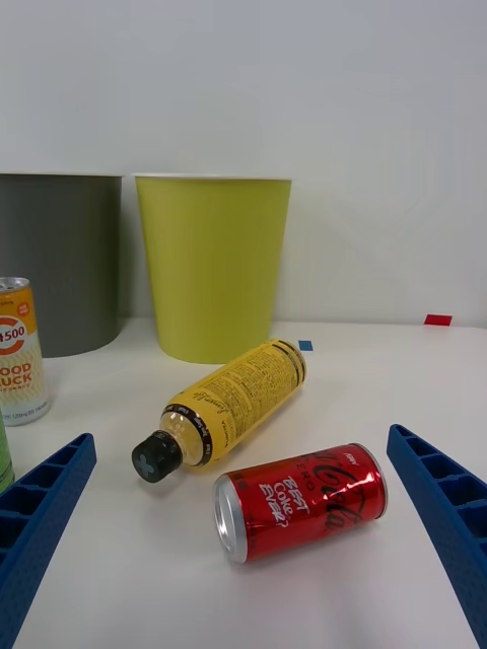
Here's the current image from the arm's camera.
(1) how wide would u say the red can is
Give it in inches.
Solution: 2.1 in.
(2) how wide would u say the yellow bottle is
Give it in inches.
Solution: 2.5 in.
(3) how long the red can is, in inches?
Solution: 4.5 in.
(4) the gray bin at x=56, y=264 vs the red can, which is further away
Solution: The gray bin.
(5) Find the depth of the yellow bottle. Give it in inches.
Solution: 12.7 in.
